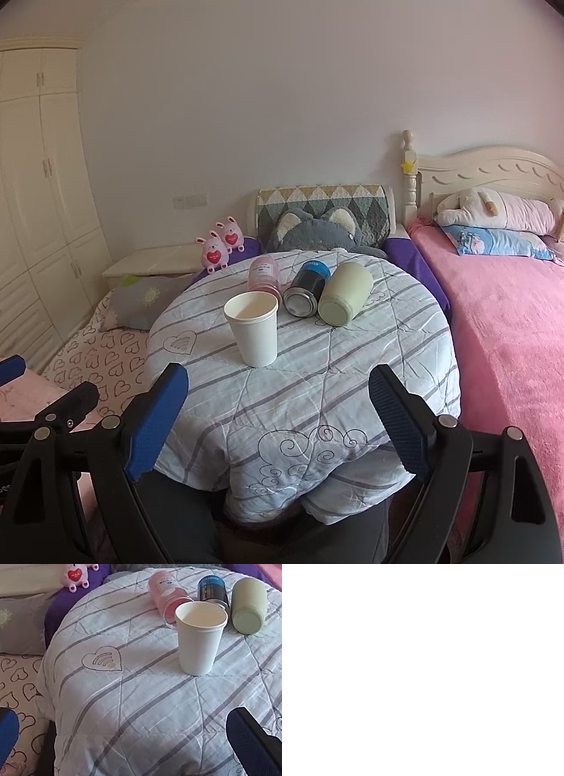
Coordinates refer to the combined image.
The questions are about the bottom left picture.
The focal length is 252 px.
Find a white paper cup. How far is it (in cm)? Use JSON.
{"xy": [198, 638], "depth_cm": 31.5}
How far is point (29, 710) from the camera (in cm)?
85.8
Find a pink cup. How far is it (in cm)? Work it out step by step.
Pixel: (167, 597)
Edge pixels: (155, 606), (180, 586)
Size in pixels = √((180 − 155)² + (606 − 586)²) = 32 px
Actual size ≈ 6.0 cm
Depth = focal length × actual size ÷ size in pixels = 252 × 6.0 ÷ 32 = 47.2 cm
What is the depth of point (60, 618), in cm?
85.0
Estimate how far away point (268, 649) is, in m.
0.383
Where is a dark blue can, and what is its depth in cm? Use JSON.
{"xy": [213, 591], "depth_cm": 44.7}
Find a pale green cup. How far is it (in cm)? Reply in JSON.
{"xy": [249, 606], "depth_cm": 39.7}
